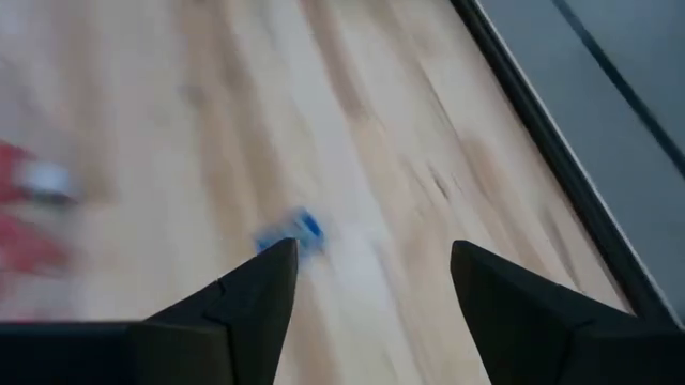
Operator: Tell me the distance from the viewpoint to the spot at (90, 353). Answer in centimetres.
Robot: Depth: 3.6 centimetres.
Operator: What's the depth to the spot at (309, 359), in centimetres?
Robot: Roughly 32.5 centimetres.
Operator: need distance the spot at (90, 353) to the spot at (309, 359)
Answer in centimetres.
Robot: Roughly 32.1 centimetres in a straight line.
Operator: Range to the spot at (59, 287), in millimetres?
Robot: Roughly 329 millimetres.
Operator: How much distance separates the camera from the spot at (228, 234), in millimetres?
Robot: Maybe 365 millimetres.
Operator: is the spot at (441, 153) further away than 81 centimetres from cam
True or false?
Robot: False
